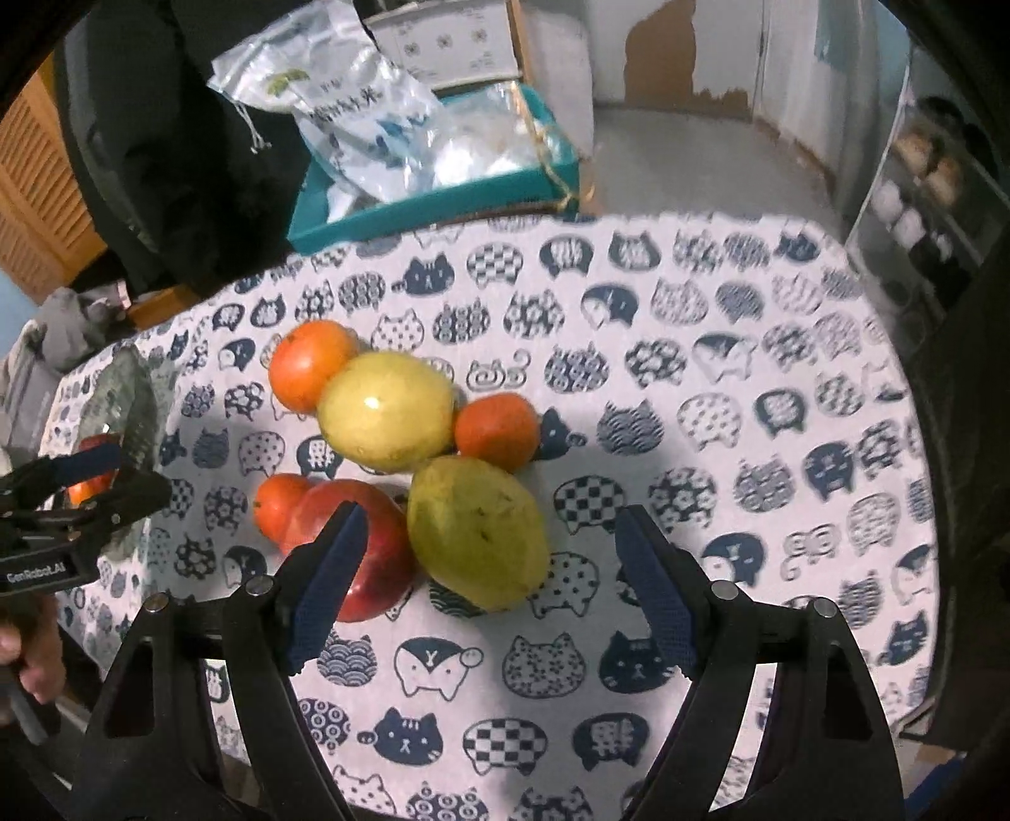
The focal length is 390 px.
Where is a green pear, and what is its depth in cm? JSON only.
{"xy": [477, 534], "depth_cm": 15.3}
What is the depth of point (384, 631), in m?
0.19
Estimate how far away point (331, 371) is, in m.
0.22
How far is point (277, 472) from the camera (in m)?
0.25
